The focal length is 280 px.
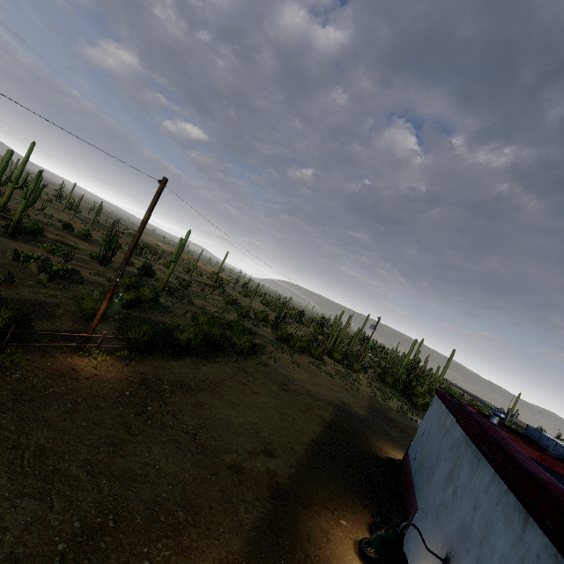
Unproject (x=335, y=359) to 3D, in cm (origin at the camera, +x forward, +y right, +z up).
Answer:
(3594, 679, -983)

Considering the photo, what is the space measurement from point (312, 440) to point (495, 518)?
10.9m

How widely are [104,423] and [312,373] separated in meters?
19.8

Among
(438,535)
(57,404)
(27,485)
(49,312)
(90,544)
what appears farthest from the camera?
(49,312)

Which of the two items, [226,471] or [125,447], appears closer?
[125,447]

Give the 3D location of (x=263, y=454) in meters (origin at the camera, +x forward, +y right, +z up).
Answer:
(9.73, -0.65, -5.95)

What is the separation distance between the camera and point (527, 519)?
2.30 meters

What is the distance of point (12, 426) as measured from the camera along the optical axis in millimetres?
6469

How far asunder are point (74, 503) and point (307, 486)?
6576 mm

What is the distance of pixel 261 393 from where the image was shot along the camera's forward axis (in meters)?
14.9

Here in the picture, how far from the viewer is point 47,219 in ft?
171

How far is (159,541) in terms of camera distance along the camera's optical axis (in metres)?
5.50

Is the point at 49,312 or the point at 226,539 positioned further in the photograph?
the point at 49,312

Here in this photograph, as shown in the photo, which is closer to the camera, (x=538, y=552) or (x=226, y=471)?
(x=538, y=552)

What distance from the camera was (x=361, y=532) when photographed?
8352 millimetres

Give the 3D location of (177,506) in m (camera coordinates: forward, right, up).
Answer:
(6.37, -2.36, -5.06)

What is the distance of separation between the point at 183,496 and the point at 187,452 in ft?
5.00

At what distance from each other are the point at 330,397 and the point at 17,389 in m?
17.2

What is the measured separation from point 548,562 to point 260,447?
30.9ft

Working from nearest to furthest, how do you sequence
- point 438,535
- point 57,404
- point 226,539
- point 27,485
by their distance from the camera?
point 438,535 → point 27,485 → point 226,539 → point 57,404

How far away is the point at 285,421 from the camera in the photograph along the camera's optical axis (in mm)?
12898

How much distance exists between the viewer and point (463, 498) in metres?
3.39

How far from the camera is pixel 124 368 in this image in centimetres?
1135
